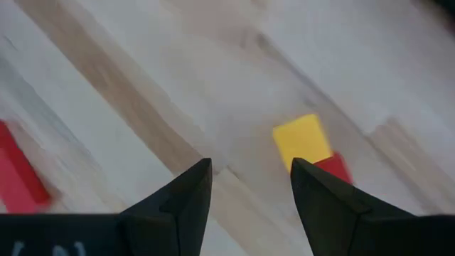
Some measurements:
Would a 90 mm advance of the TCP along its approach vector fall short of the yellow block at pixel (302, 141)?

No

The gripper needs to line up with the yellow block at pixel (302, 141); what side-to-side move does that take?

3.7 cm right

